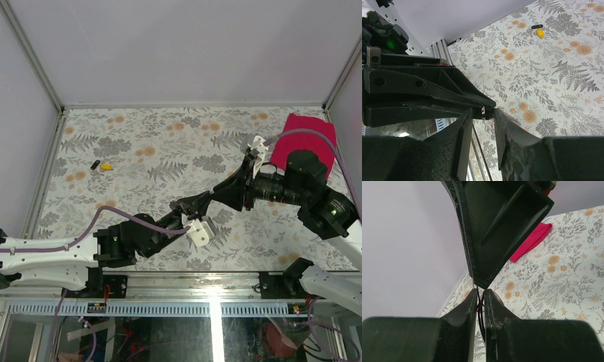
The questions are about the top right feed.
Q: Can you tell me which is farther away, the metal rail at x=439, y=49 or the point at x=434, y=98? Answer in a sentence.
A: Between the metal rail at x=439, y=49 and the point at x=434, y=98, the more distant from the lens is the metal rail at x=439, y=49.
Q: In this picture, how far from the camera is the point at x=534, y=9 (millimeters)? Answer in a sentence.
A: The point at x=534, y=9 sits 691 mm from the camera.
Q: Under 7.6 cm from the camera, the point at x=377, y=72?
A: Nope
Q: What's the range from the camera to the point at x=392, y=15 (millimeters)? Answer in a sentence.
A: The camera sees the point at x=392, y=15 at a depth of 405 mm.
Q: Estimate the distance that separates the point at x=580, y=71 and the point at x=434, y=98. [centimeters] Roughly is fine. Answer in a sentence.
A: The distance of the point at x=580, y=71 from the point at x=434, y=98 is about 50 cm.
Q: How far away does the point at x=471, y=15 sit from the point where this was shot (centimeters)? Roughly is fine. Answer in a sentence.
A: In camera coordinates, the point at x=471, y=15 has a depth of 74 cm.
